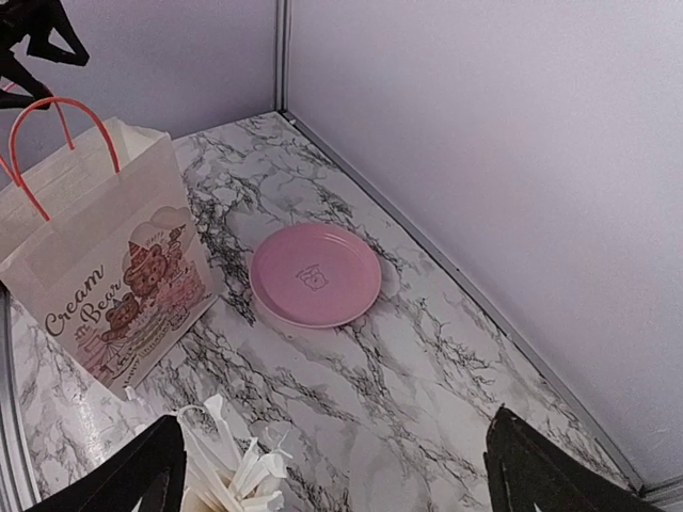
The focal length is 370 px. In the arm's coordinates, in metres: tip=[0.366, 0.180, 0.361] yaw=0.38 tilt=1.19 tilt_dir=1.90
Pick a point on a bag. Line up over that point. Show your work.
Bag: at (102, 260)
Going straight down, the gripper lands at: (299, 503)
Error right in the image: about -0.203 m
Error up in the image: about 0.177 m
Image right, in the arm's axes = (cos(yaw), sin(yaw)) = (cos(0.38), sin(0.38)) = (0.929, 0.371)
Image up, in the arm's axes = (-sin(yaw), cos(yaw)) = (-0.371, 0.929)
Move = error right * image right + error up * image up = -0.203 * (0.929, 0.371) + 0.177 * (-0.371, 0.929) = (-0.254, 0.089) m
New position = tip + move = (0.366, 0.180) + (-0.254, 0.089) = (0.112, 0.269) m
Length of the move = sqrt((-0.254)^2 + 0.089^2) = 0.269 m
Already lined up (within 0.02 m)? 0.269 >= 0.02, so no
